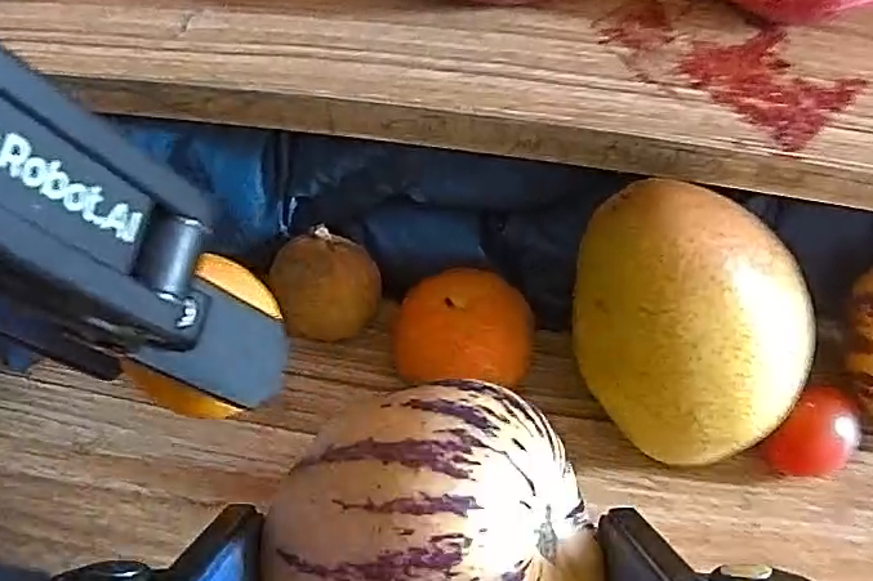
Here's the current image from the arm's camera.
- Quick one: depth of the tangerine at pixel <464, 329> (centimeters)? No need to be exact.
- About 23 cm.
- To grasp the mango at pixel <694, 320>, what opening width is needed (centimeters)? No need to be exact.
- About 5 cm.
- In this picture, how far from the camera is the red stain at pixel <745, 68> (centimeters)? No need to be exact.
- About 22 cm.
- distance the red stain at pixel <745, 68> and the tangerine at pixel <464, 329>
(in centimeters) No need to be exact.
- About 9 cm.
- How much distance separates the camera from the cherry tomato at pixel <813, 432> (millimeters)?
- About 215 mm.
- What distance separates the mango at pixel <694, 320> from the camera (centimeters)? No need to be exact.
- About 19 cm.
